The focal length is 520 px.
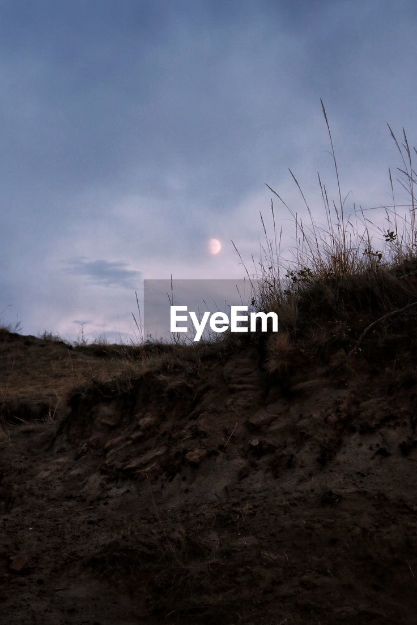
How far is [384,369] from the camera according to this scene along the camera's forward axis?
13.6 feet

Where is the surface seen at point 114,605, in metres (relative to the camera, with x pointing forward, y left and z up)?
(3.19, 0.58, -1.80)

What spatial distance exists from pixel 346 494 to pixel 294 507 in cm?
36

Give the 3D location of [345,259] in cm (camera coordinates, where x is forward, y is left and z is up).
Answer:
(526, -138, 53)

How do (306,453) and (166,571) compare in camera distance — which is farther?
(306,453)

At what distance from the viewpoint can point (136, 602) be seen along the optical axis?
10.4ft

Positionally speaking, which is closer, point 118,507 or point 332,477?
point 332,477

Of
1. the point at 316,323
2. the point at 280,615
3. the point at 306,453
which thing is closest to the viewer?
the point at 280,615

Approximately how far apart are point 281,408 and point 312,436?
1.58ft

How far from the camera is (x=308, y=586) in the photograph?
9.24 feet

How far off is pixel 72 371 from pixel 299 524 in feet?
22.9

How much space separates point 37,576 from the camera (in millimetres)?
3727

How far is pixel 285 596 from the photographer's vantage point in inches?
110

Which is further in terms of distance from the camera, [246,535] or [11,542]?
[11,542]

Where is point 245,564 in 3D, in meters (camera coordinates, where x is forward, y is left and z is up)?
(3.12, -0.22, -1.52)

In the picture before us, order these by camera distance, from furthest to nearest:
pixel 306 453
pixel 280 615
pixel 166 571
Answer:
pixel 306 453, pixel 166 571, pixel 280 615

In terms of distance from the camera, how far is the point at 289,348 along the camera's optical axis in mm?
4568

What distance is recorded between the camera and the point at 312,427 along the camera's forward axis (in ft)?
13.3

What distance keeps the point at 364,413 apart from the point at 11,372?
26.1ft

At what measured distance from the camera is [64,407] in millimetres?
6371

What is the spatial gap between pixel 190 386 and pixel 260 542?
81.1 inches

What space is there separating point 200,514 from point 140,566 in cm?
58

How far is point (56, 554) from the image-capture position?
3976 millimetres
